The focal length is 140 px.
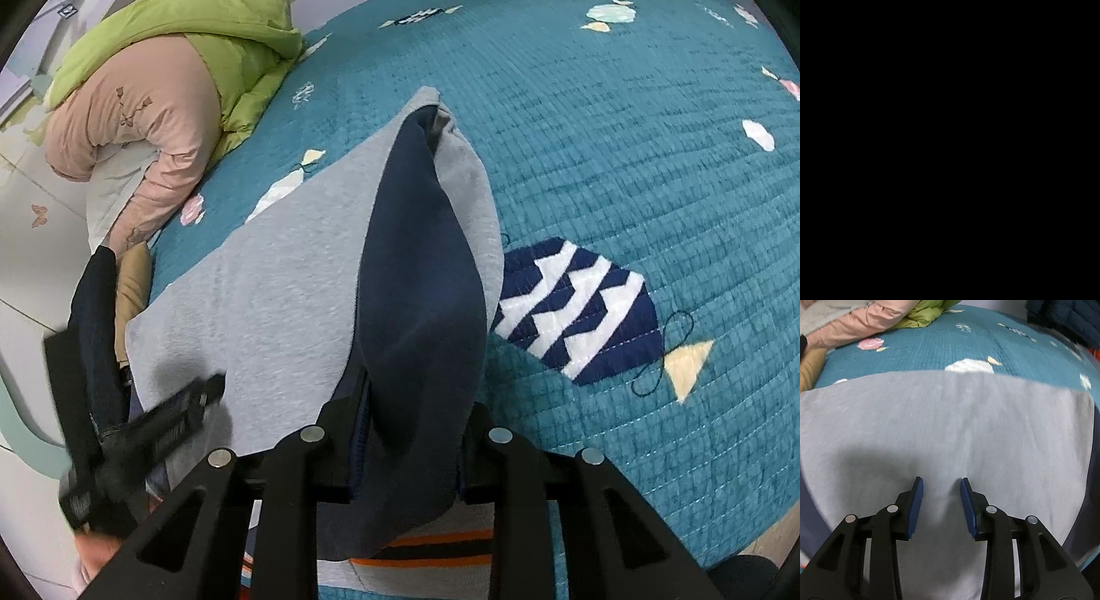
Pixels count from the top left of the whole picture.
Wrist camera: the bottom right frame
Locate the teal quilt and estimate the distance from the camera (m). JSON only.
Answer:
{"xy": [941, 351], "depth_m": 0.224}

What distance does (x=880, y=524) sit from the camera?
2.40 inches

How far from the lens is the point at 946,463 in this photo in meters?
0.12

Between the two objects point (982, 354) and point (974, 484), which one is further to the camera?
point (982, 354)

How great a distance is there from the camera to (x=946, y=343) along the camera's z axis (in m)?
0.24

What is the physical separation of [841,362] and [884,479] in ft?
1.05

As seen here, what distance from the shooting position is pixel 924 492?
11.1 centimetres

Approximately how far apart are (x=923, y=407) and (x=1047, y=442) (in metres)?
0.15

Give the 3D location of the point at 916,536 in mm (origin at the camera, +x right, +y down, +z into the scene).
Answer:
(-26, 70, 97)

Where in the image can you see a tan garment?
(803, 381)

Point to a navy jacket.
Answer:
[1068,320]

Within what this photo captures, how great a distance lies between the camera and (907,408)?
5.38 inches

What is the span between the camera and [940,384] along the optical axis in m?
0.15

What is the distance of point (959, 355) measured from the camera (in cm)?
21.9

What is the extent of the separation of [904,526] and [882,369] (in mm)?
237

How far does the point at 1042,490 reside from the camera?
12.0cm

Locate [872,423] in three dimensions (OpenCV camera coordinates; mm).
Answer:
(-79, -26, 126)

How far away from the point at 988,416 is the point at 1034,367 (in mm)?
233

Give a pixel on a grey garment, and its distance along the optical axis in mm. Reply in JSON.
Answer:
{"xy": [941, 415], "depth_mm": 137}

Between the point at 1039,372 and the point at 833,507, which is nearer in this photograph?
the point at 833,507
